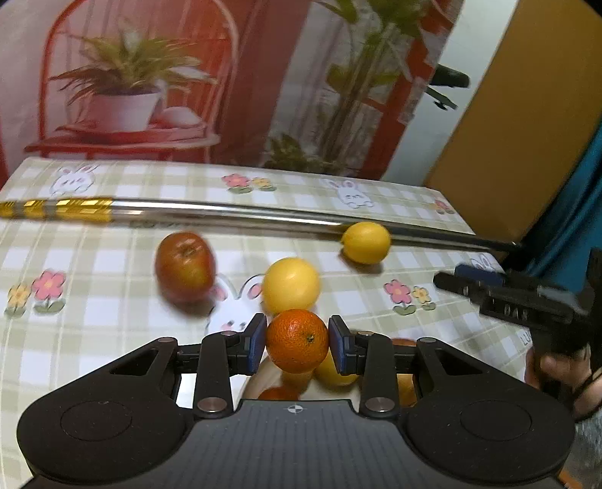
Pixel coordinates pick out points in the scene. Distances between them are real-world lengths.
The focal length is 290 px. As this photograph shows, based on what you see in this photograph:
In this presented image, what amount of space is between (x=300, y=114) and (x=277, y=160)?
13.2 cm

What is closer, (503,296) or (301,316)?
(301,316)

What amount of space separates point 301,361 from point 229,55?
0.554m

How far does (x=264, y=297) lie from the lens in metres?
0.256

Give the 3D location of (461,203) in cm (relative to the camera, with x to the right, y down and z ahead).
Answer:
(41.7, -10.8, 65.4)

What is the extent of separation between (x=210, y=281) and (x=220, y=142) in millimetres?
460

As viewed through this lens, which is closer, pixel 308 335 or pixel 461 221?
pixel 308 335

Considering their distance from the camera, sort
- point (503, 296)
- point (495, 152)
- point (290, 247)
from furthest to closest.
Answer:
point (495, 152) > point (290, 247) > point (503, 296)

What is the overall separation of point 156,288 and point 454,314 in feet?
1.250

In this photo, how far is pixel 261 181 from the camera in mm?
442

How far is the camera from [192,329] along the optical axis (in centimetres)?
23.7

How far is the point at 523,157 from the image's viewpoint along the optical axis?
50.2cm

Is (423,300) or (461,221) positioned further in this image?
(461,221)

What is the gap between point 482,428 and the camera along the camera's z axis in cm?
4.2

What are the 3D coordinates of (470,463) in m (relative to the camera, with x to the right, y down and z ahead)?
(0.033, 0.041, 0.034)

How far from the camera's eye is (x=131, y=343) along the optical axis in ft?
0.671

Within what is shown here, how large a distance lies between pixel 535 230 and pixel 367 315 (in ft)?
2.071

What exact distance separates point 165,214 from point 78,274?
4.86 inches

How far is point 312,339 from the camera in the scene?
13.5 centimetres

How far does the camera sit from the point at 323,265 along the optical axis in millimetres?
349

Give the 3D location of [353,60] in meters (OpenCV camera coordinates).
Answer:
(0.121, -0.418, 0.543)

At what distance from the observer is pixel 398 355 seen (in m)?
0.095

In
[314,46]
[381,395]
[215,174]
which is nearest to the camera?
[381,395]
